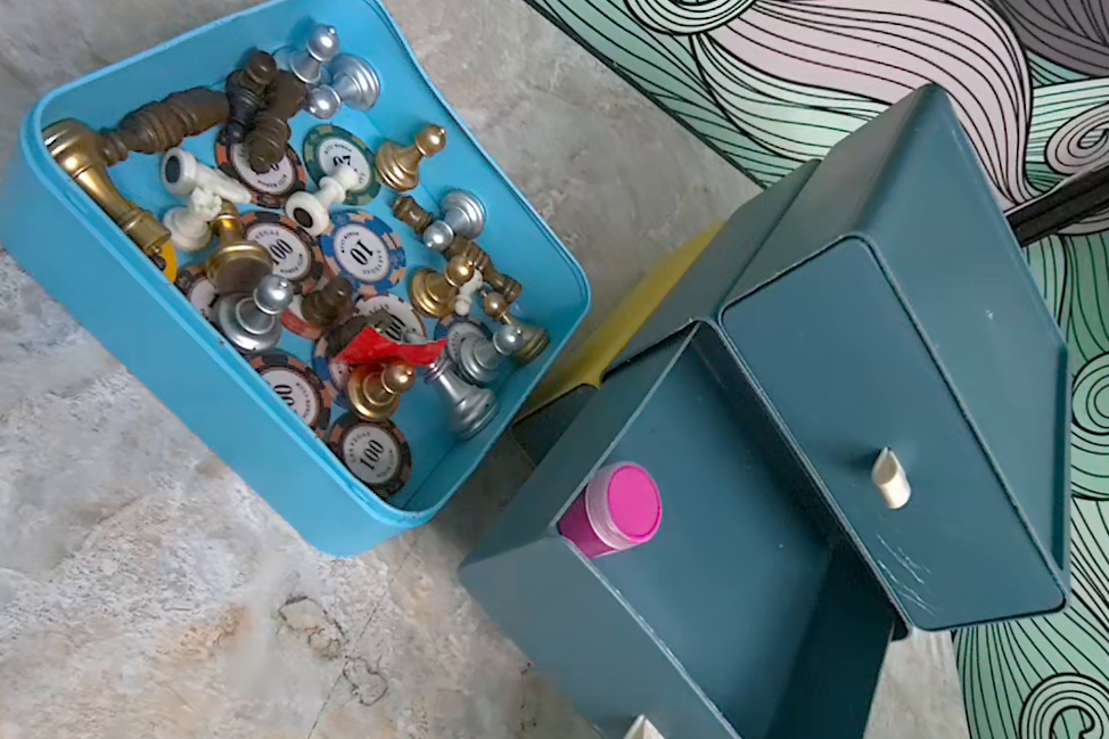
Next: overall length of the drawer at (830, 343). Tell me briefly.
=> 18 centimeters or so.
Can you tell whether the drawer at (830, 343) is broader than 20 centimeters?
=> No
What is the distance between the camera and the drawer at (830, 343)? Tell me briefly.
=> About 31 centimeters from the camera.
